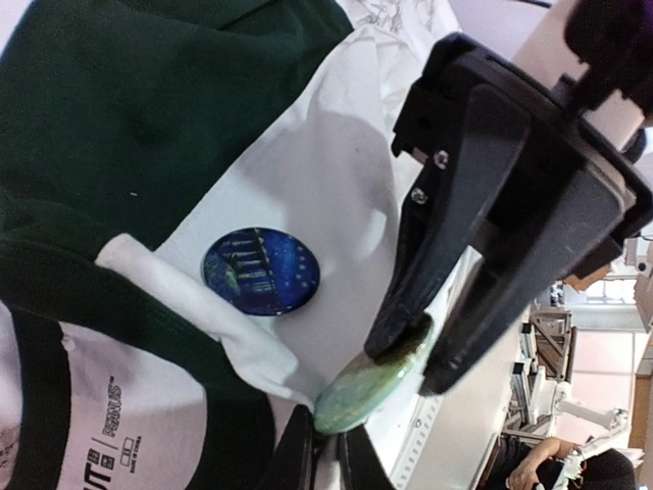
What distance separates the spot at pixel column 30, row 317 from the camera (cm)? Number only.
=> 8.8
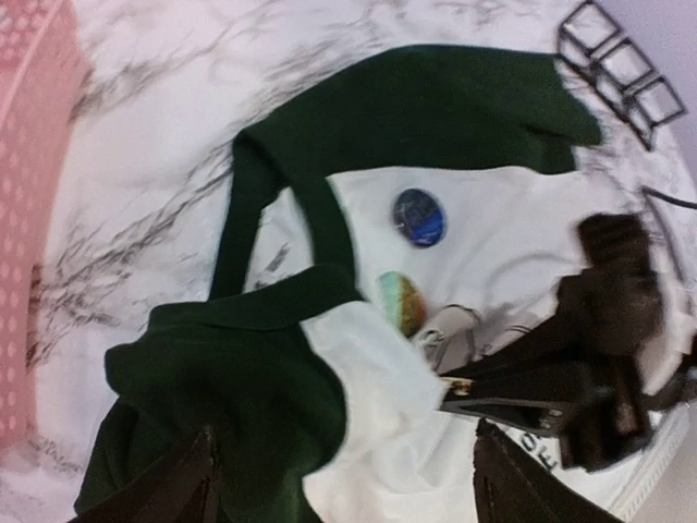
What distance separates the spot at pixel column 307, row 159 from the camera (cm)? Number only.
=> 24.7
